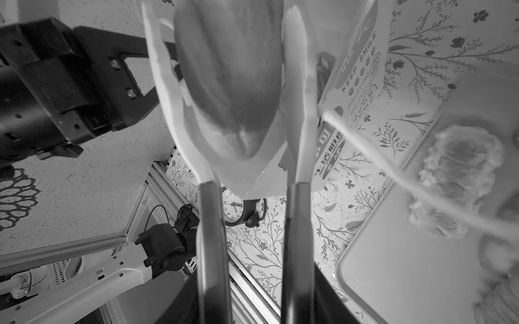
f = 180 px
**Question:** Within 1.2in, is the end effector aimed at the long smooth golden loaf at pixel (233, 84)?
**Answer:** no

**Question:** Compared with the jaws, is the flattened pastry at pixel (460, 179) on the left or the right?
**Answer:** right

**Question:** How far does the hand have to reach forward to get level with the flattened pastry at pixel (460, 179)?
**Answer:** ~5.0in

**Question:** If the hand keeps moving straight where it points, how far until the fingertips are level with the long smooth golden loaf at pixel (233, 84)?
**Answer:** ~1.7in

